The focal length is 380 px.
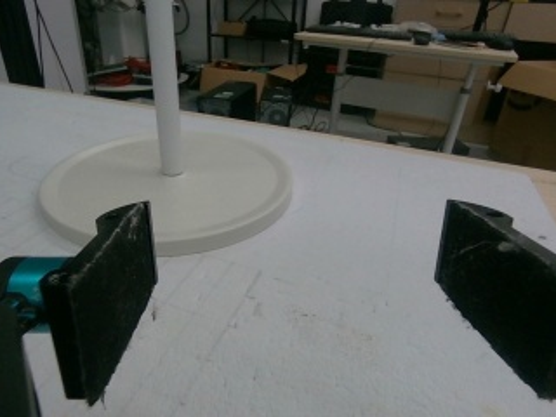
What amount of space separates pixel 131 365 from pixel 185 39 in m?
3.750

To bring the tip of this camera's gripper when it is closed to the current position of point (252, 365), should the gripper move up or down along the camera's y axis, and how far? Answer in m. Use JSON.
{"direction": "down", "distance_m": 0.068}

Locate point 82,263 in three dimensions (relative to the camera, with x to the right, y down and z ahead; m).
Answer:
(-0.036, 0.010, 0.067)

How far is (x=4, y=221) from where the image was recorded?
0.858 feet

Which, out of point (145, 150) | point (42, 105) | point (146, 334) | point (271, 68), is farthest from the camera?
point (271, 68)

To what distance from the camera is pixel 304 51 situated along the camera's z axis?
9.514 ft

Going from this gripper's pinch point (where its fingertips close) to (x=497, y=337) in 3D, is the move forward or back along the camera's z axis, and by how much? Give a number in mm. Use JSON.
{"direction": "back", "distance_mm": 30}

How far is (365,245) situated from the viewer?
10.63 inches

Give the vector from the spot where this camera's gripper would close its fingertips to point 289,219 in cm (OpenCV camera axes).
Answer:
(0.6, 0.2, 17.8)

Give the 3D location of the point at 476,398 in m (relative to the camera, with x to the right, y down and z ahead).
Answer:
(0.089, 0.085, 0.173)

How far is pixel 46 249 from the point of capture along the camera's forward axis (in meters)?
0.238

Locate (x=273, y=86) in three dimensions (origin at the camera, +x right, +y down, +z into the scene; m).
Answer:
(-0.034, -0.865, 2.668)

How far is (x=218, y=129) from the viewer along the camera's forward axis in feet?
1.530

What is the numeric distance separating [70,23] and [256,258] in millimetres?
2527

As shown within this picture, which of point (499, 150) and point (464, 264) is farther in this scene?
point (499, 150)

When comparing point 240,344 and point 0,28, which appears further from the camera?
point 0,28

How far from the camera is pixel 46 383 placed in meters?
0.160

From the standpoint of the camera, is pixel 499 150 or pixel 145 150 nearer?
pixel 145 150

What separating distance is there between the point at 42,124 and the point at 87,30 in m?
2.898

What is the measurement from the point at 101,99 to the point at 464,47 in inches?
53.90

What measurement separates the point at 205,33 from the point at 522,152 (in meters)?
2.667

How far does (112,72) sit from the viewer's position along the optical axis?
110.22 inches

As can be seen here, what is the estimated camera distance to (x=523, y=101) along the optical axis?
81.30 inches

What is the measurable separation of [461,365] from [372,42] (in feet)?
4.949

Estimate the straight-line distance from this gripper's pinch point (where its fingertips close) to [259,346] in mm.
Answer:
98

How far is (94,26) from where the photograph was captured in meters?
2.849

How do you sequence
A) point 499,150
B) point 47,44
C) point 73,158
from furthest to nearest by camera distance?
point 499,150 → point 47,44 → point 73,158
